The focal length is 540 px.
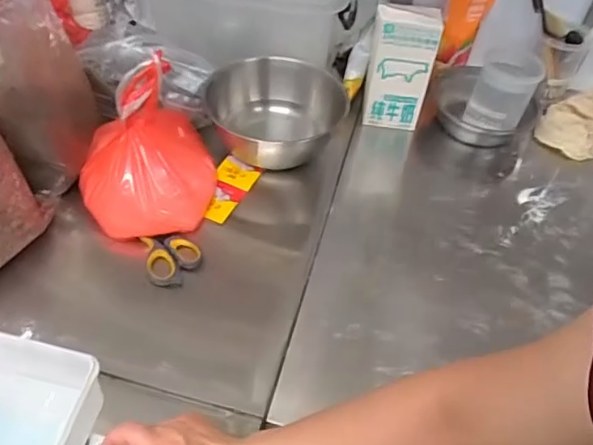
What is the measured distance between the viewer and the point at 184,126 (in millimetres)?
796

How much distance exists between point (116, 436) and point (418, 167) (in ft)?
2.08

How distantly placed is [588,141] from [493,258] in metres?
0.32

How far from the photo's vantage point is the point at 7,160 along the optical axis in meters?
0.66

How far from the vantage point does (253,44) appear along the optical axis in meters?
0.97

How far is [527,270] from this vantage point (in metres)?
0.75

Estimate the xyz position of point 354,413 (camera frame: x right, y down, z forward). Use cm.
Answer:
(4.8, 15.9, 44.9)

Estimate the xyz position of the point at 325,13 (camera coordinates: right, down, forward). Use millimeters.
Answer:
(44, -317, 819)

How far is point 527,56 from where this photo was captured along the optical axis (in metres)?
0.92

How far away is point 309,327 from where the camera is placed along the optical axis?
2.199ft

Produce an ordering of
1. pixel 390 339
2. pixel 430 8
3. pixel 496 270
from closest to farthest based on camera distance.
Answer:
pixel 390 339 → pixel 496 270 → pixel 430 8

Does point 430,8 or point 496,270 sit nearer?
point 496,270

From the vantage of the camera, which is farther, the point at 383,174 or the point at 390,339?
the point at 383,174

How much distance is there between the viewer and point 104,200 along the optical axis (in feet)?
2.35

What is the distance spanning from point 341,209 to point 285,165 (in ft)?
0.36

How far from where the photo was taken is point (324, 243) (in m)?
0.76

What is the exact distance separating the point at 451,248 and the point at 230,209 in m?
0.33

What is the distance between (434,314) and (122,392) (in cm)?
39.2

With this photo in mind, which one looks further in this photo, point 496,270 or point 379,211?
point 379,211

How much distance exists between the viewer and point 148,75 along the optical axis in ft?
2.26

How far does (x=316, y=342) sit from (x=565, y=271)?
37.7 cm

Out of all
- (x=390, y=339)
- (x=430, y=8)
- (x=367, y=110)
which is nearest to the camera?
(x=390, y=339)

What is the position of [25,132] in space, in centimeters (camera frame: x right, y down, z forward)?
(-34.7, -11.5, 69.0)
